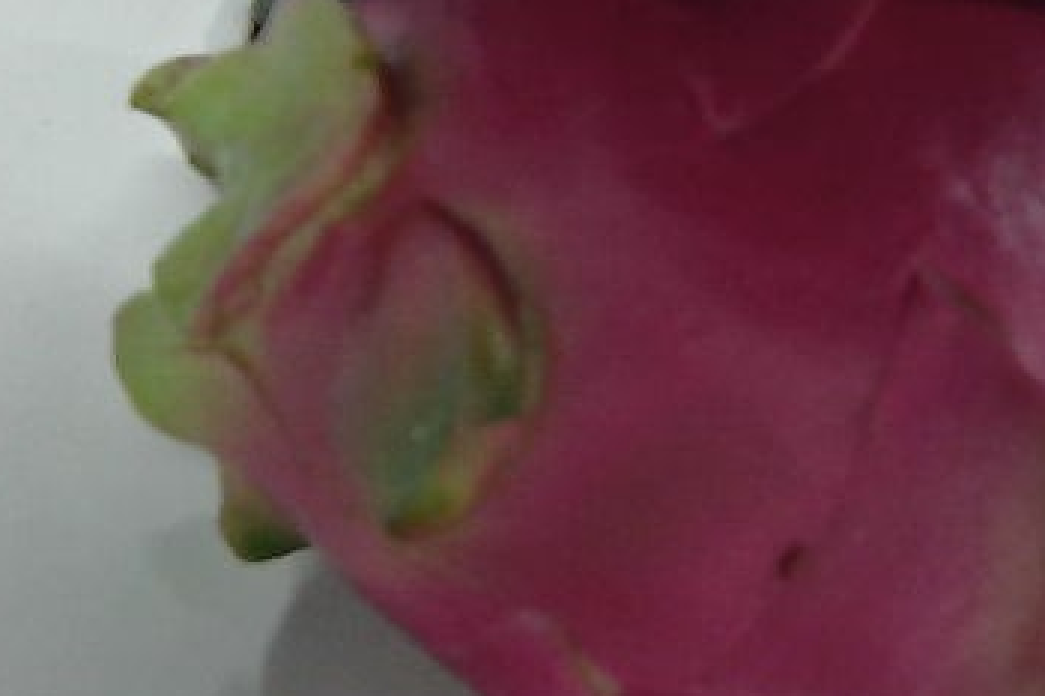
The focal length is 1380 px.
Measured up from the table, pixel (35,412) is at 0 cm.
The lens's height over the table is 13 cm.
